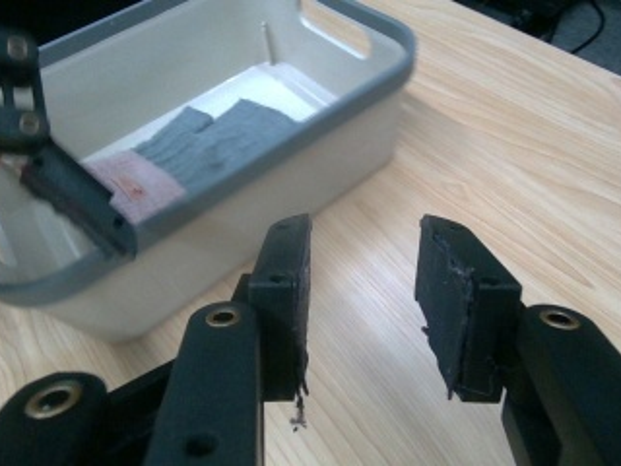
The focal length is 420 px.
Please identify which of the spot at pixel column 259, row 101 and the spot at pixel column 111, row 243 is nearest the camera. spot at pixel column 111, row 243
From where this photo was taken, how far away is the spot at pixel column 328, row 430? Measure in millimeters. 216
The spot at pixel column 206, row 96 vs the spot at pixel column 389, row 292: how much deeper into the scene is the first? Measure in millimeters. 125
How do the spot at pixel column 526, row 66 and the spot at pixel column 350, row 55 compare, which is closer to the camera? spot at pixel column 350, row 55
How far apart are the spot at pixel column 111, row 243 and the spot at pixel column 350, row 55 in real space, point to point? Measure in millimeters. 238
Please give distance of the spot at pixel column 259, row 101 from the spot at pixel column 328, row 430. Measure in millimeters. 270
